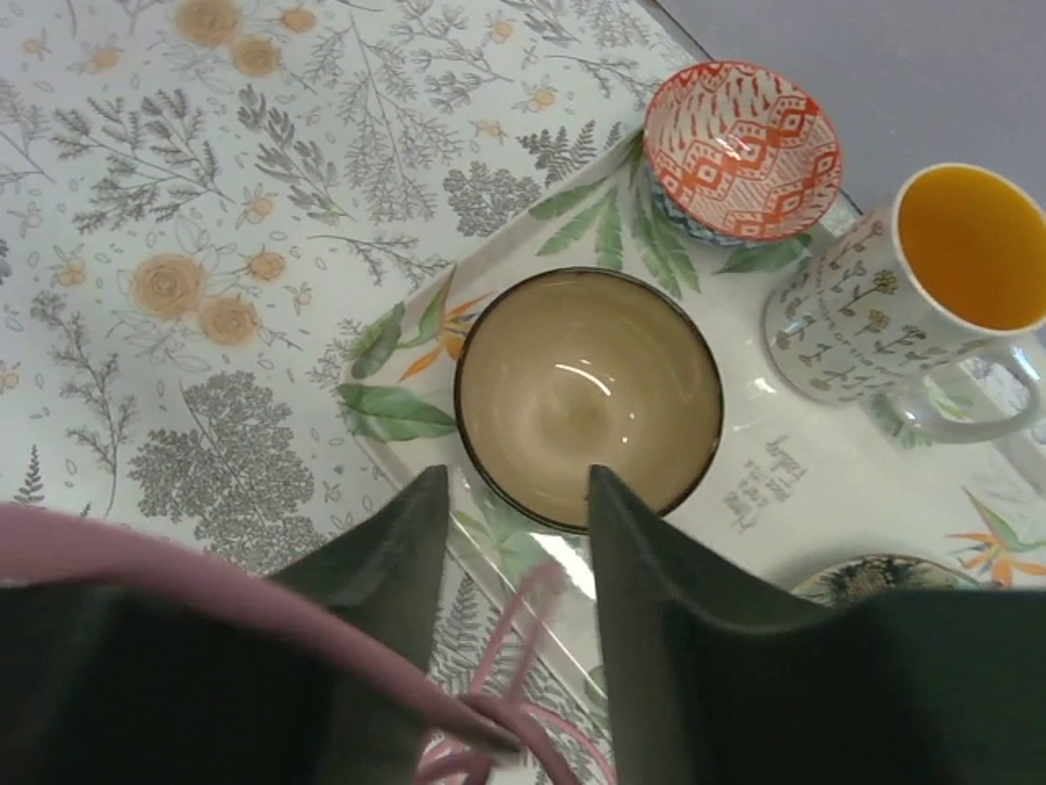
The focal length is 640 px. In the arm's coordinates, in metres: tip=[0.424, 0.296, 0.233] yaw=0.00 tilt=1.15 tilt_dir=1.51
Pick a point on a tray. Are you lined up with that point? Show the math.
Tray: at (811, 486)
Going straight down, the gripper lands at: (473, 537)
Offset right in the picture ≈ 0.197 m
Offset up in the picture ≈ 0.030 m
Picture right, in the arm's axes = (cos(yaw), sin(yaw)) = (cos(0.00), sin(0.00)) = (1.000, 0.000)
Picture up, in the arm's axes = (-sin(yaw), cos(yaw)) = (0.000, 1.000)
Move = offset right · picture right + offset up · picture up = 0.197 · (1.000, 0.000) + 0.030 · (0.000, 1.000) = (0.197, 0.030) m
New position = tip + move = (0.424, 0.296) + (0.197, 0.030) = (0.621, 0.326) m
Length of the move = √(0.197² + 0.030²) = 0.199 m
Lined up (within 0.02 m)? 0.199 ≥ 0.02, so no
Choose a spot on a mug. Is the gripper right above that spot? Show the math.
Mug: at (834, 336)
Going straight down, the gripper lands at: (473, 537)
Offset right in the picture ≈ 0.181 m
Offset up in the picture ≈ 0.099 m
Picture right, in the arm's axes = (cos(yaw), sin(yaw)) = (cos(0.00), sin(0.00)) = (1.000, 0.000)
Picture up, in the arm's axes = (-sin(yaw), cos(yaw)) = (0.000, 1.000)
Move = offset right · picture right + offset up · picture up = 0.181 · (1.000, 0.000) + 0.099 · (0.000, 1.000) = (0.181, 0.099) m
New position = tip + move = (0.424, 0.296) + (0.181, 0.099) = (0.605, 0.395) m
Length of the move = √(0.181² + 0.099²) = 0.206 m
Lined up (within 0.02 m)? 0.206 ≥ 0.02, so no
